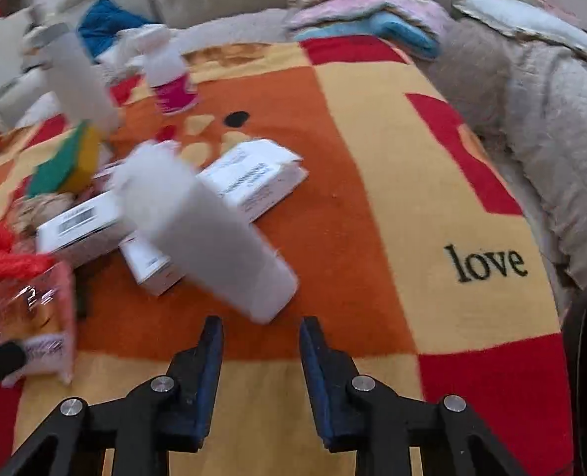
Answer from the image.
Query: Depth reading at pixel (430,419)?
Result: 66mm
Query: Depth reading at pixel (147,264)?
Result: 160mm
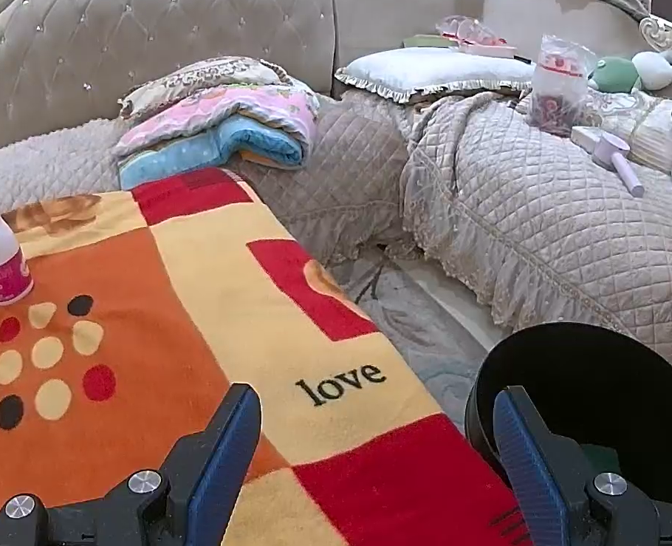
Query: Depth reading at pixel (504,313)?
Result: 973mm
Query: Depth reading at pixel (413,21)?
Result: 1671mm
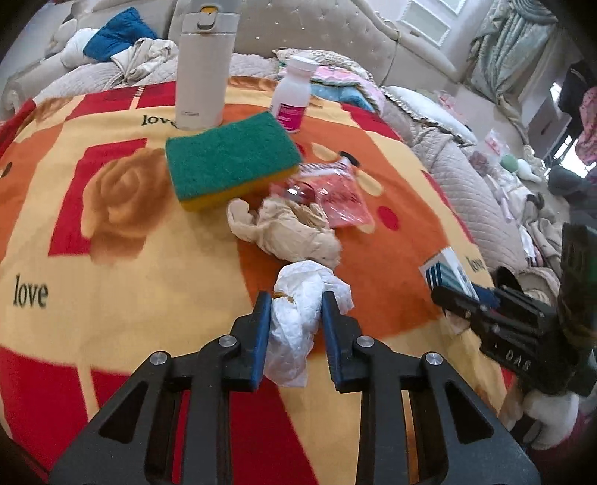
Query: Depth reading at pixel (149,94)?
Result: 272mm
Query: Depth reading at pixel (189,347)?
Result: 120mm
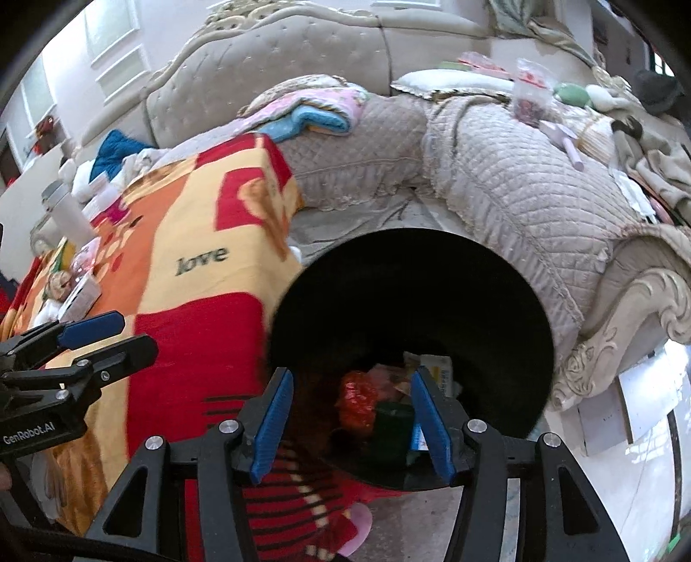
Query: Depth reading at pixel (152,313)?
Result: 177mm
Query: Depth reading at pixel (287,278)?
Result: 264mm
